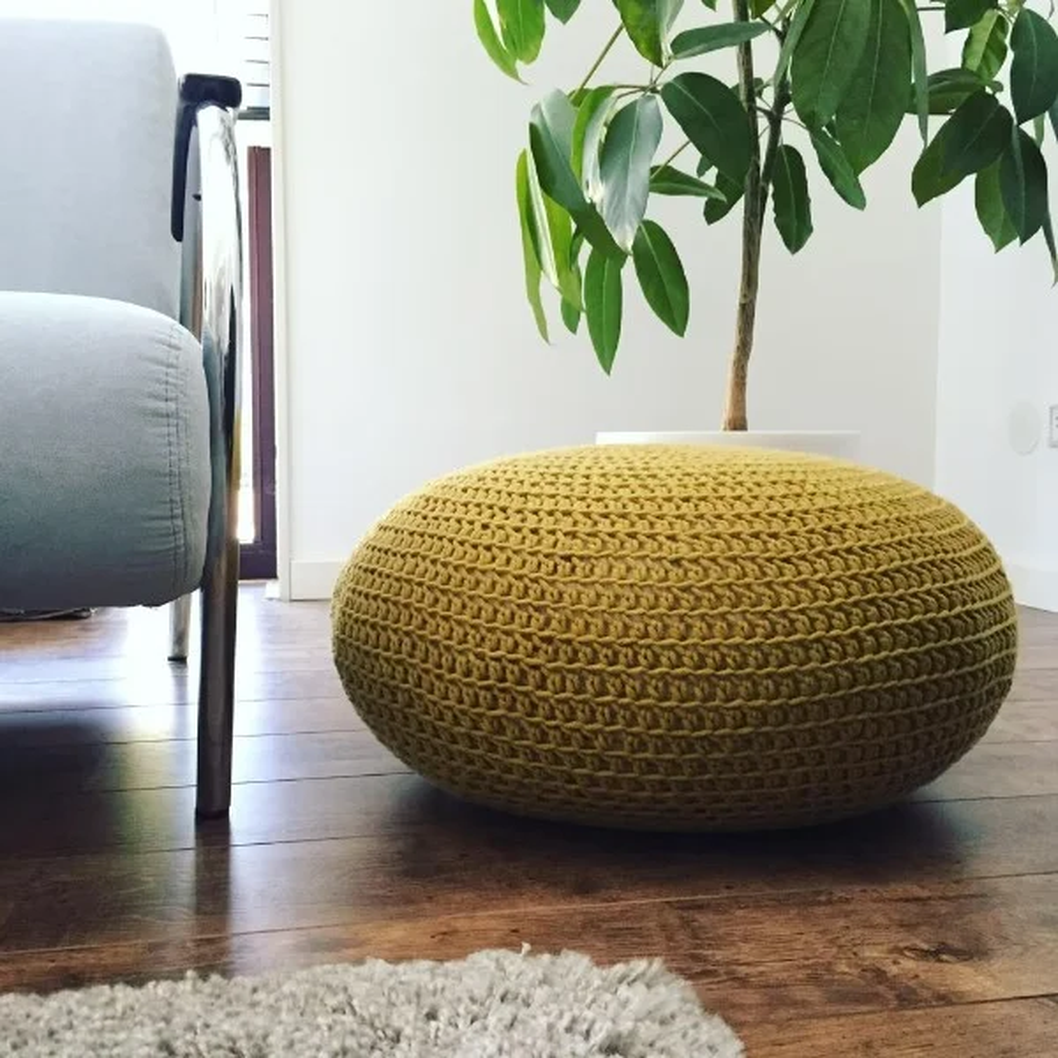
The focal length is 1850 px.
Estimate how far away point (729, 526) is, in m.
1.474
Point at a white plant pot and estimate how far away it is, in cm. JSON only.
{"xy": [755, 441], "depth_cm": 204.2}
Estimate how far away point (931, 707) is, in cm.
147.5
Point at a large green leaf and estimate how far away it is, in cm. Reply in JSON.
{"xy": [529, 249], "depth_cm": 215.3}
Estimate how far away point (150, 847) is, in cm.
150.6
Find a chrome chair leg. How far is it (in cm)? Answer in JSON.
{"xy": [226, 409], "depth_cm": 155.2}
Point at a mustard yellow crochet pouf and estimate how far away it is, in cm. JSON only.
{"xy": [678, 637], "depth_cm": 144.0}
